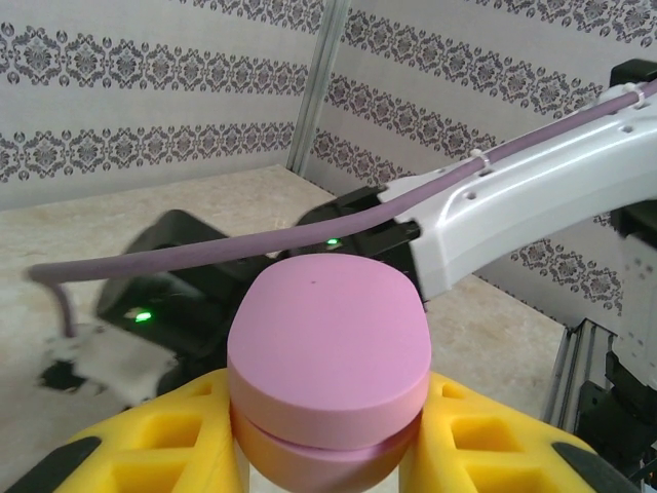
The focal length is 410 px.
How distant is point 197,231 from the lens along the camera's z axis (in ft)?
0.699

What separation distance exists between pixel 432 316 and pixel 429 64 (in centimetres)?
51.0

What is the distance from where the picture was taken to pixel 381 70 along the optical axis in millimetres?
867

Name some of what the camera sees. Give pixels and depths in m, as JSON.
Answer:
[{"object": "pink case", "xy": [329, 339], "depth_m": 0.073}]

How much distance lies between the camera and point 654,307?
1.096ft

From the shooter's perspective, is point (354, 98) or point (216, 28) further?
point (354, 98)

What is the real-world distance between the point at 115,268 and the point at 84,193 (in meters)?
0.587

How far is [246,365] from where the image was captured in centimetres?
6.8

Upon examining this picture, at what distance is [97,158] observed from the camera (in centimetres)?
64.2

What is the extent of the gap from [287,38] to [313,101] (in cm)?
16.4

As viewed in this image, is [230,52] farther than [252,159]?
No

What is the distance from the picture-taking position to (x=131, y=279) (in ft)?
0.634

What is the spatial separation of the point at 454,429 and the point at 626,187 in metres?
0.232

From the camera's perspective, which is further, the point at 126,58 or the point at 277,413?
the point at 126,58

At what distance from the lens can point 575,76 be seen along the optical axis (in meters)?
0.671

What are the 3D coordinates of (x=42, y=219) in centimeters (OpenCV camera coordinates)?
(-39.4, -4.3, 56.4)

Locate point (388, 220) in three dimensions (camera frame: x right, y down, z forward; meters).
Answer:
(0.037, -0.016, 0.224)

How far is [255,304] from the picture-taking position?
82 mm
